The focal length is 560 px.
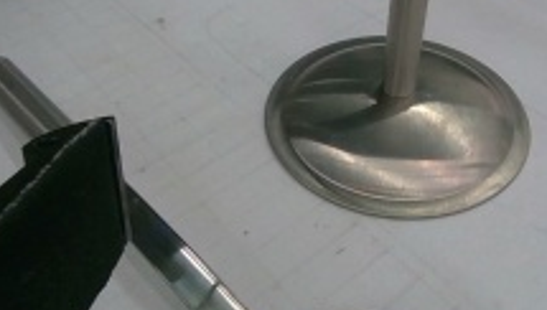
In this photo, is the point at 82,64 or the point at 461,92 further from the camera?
the point at 82,64

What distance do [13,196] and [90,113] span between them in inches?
10.64

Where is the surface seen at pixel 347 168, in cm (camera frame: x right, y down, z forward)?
(3.7, 0.7, 27.7)

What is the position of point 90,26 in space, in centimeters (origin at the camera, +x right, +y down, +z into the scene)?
(-12.6, -9.0, 39.0)

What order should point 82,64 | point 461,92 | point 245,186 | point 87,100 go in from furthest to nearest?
point 82,64
point 87,100
point 461,92
point 245,186

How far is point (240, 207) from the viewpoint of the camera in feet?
0.889

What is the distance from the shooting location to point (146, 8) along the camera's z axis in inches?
15.91

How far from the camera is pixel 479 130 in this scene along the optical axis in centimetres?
28.8

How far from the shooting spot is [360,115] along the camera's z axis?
0.985 feet

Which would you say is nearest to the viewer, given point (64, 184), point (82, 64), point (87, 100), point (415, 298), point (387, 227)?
point (64, 184)

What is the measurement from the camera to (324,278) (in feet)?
0.791

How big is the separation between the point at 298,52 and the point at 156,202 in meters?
0.140

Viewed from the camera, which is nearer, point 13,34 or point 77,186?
point 77,186

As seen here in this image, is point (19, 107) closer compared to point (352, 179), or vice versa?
point (352, 179)

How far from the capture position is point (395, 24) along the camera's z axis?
0.263 meters

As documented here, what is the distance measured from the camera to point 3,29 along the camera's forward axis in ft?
1.291

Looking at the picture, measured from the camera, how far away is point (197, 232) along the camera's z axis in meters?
0.263

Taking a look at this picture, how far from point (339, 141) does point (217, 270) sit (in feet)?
0.302

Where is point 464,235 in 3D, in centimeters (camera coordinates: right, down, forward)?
(8.8, 3.7, 25.0)

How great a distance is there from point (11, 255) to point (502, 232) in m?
0.230

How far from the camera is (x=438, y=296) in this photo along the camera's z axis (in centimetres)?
23.1

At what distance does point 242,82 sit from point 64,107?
0.103m

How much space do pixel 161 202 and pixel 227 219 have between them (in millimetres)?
35
